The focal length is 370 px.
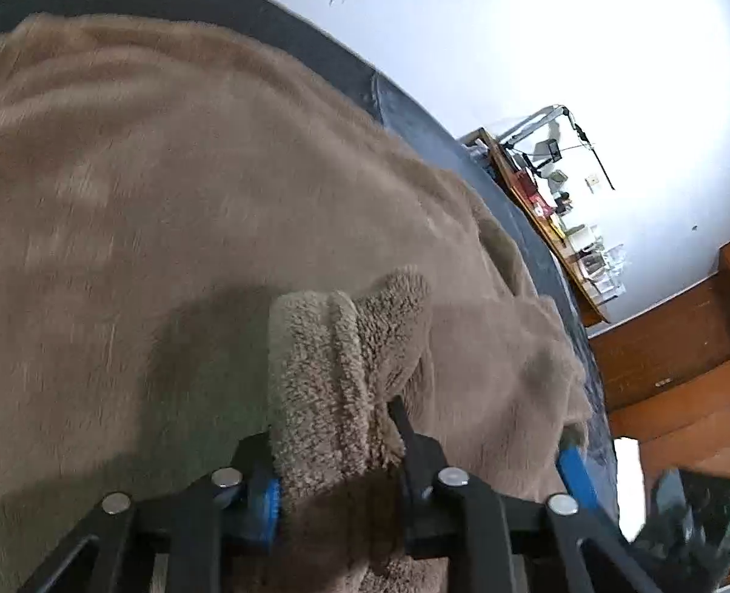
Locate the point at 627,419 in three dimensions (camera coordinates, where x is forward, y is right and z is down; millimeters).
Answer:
(2655, 2415, 1081)

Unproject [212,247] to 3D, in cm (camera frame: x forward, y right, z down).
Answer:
(14.5, -6.3, -2.1)

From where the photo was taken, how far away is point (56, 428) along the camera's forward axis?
7.7cm

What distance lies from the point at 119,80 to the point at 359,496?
20.4 cm

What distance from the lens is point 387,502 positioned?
88 millimetres

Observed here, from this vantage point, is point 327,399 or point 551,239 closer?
point 327,399

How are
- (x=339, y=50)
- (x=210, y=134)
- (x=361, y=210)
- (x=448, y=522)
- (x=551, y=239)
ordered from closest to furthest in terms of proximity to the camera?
1. (x=448, y=522)
2. (x=210, y=134)
3. (x=361, y=210)
4. (x=339, y=50)
5. (x=551, y=239)

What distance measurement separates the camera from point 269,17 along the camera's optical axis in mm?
318

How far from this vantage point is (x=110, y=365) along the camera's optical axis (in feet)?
0.32

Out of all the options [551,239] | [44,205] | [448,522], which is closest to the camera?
[448,522]

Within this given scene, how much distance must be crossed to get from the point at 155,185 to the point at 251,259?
2.14 inches

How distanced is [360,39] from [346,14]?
0.440ft

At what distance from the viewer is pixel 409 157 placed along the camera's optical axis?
12.06 inches

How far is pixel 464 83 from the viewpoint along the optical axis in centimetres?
150.7

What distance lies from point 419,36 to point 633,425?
338.6 centimetres

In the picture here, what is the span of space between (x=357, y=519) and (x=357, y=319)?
59 mm

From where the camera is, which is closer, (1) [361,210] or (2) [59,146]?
(2) [59,146]

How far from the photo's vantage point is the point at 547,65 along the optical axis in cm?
138.3

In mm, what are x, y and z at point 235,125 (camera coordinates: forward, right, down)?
(183, -70, -95)

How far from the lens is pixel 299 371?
3.91 inches

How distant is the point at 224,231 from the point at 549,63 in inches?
74.35

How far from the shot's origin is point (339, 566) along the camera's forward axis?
0.08 meters
